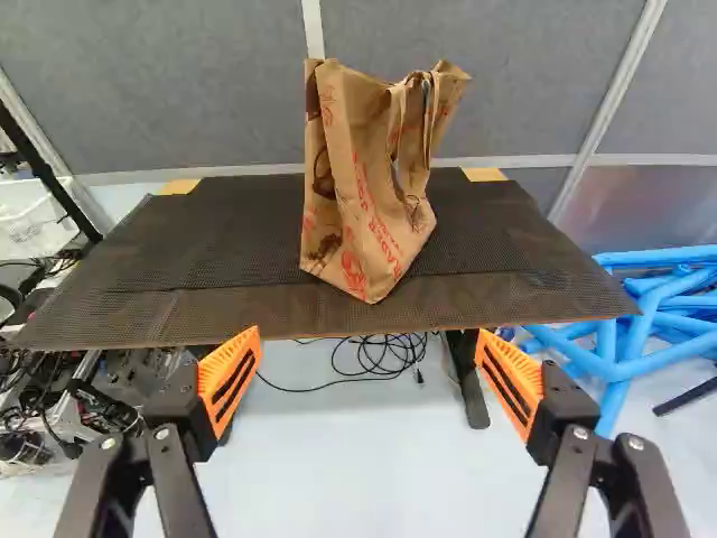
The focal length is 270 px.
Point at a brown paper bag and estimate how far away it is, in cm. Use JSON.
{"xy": [372, 131], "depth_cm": 36.1}
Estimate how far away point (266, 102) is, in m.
0.761
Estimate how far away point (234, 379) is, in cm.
14.2
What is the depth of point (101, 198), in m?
0.927
